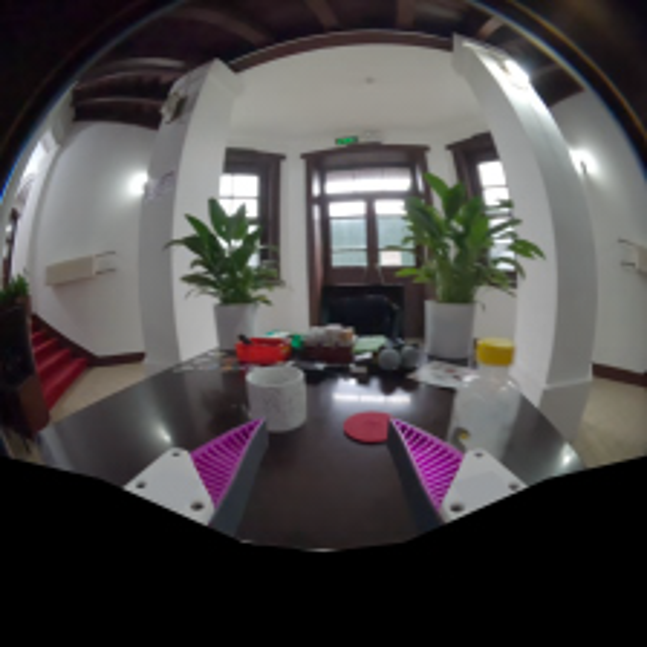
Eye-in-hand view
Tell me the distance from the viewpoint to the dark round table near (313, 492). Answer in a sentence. The camera is separated from the dark round table near (313, 492) by 23 centimetres.
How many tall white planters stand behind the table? There are two tall white planters.
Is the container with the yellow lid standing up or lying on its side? It is standing upright.
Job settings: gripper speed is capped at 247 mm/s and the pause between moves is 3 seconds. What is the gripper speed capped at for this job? 247 mm/s
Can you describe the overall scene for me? A gripper with purple ribbed fingers reaches over a dark, shiny table in a white-walled room with dark ceiling beams. A white cup, a red disc, a clear container with a yellow lid and various small items sit on the table. Behind it are leafy plants in white pots, dark-framed windows and a black chair, with red steps off to the left.
